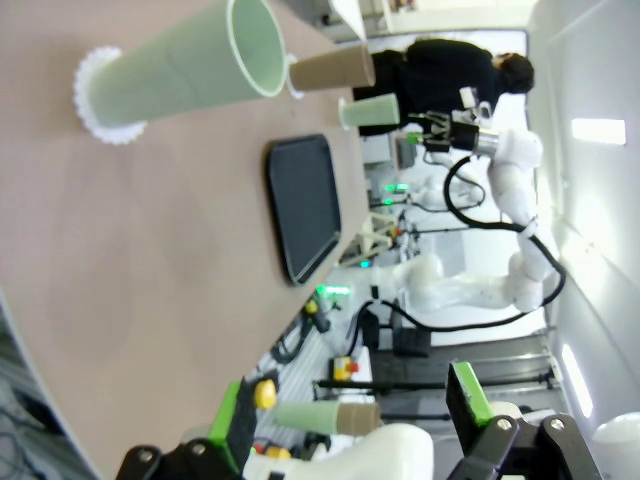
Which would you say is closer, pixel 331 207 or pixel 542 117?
pixel 331 207

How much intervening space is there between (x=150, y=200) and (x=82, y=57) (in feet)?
0.538

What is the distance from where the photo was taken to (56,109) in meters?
0.237

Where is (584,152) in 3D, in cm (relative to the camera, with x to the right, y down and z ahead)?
(244.8, -86.2, 255.1)

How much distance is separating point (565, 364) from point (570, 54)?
3.172 metres

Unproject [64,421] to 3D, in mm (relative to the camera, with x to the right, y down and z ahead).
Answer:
(-207, 144, 228)

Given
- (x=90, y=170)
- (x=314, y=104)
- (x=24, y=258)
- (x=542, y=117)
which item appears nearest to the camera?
(x=24, y=258)

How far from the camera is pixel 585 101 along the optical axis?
2312mm

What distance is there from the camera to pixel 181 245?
1.289ft

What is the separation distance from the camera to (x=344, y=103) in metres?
1.047

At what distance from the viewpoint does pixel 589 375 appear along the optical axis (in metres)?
2.680

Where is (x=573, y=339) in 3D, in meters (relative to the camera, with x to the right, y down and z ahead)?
(2.762, 0.968, 3.074)

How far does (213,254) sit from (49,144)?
250mm

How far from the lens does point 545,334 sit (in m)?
3.792

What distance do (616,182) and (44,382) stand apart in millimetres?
3296

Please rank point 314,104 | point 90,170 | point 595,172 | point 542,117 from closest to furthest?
1. point 90,170
2. point 314,104
3. point 595,172
4. point 542,117

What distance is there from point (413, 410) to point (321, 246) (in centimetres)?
317.8

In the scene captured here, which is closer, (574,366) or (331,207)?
(331,207)

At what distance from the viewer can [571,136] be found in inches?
107.64

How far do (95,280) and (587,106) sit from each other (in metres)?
3.481

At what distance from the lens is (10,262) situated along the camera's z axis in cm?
20.1

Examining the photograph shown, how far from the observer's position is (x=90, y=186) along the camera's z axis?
0.279m

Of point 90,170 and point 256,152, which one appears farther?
point 256,152
